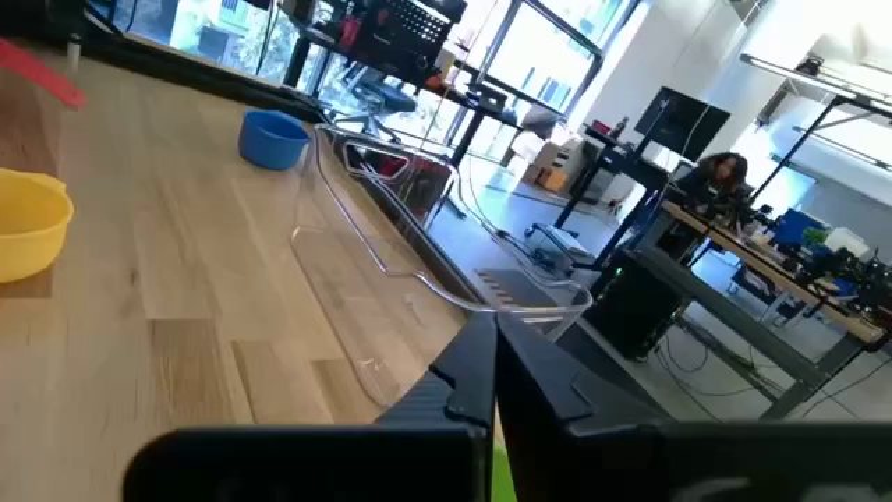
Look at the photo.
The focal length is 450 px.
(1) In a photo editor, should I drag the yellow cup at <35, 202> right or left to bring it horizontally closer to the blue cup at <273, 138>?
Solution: right
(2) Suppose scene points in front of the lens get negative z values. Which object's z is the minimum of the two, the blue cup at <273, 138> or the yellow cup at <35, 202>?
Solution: the blue cup
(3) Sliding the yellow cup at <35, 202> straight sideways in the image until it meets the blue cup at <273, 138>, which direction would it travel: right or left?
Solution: right
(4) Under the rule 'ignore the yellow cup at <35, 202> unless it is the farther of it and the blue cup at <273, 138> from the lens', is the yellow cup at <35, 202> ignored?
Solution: yes
